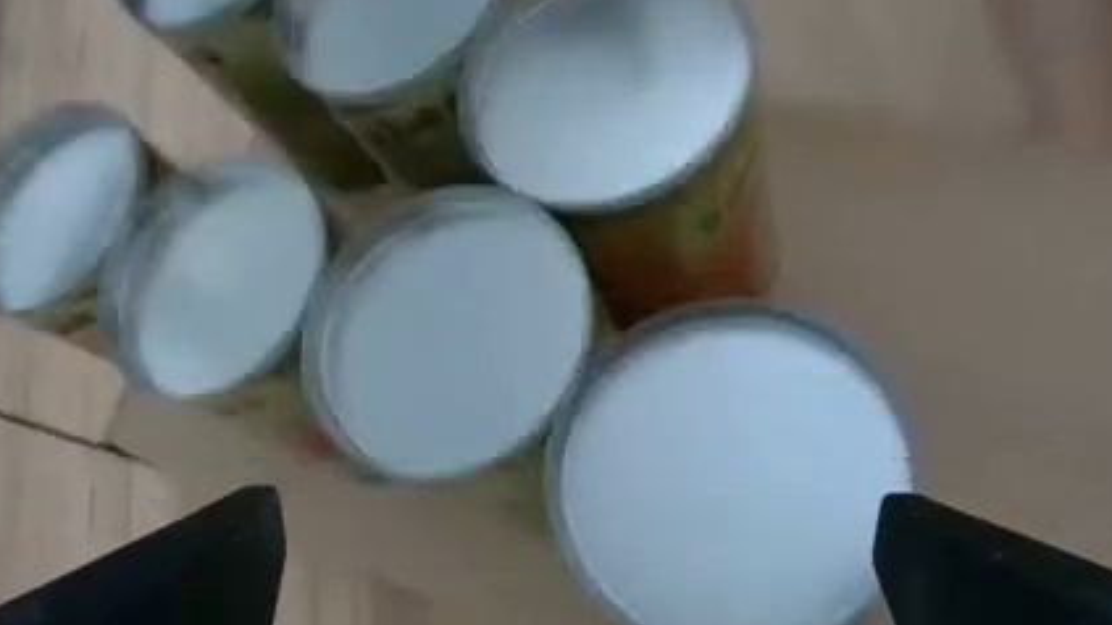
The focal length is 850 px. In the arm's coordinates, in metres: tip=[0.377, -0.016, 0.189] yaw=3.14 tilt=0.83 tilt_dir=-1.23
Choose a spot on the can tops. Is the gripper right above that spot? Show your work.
Can tops: pixel (729, 474)
Where the gripper would land: (681, 605)
Error right in the image ≈ 0.011 m
Error up in the image ≈ 0.024 m
Image right, in the arm's axes = (cos(yaw), sin(yaw)) = (cos(3.14), sin(3.14)) = (-1.000, 0.002)
Image up, in the arm's axes = (-sin(yaw), cos(yaw)) = (-0.002, -1.000)
Move = error right · image right + error up · image up = 0.011 · (-1.000, 0.002) + 0.024 · (-0.002, -1.000) = (-0.011, -0.024) m
Target = tip + move = (0.377, -0.016) + (-0.011, -0.024) = (0.366, -0.040) m
Distance to move = √((-0.011)² + (-0.024)²) = 0.026 m
Lined up (within 0.02 m)? 0.026 ≥ 0.02, so no
